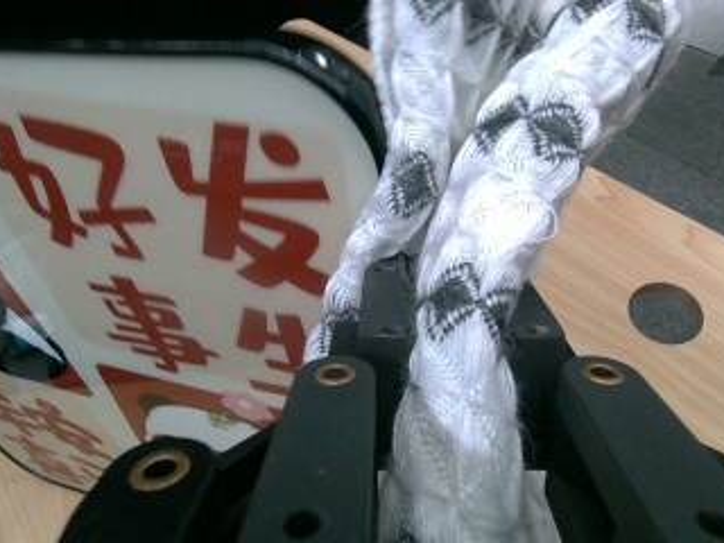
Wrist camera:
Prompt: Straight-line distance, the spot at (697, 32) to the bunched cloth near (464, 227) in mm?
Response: 1739mm

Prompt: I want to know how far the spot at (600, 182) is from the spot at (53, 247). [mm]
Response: 396mm

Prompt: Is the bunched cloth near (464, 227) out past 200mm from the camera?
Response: no

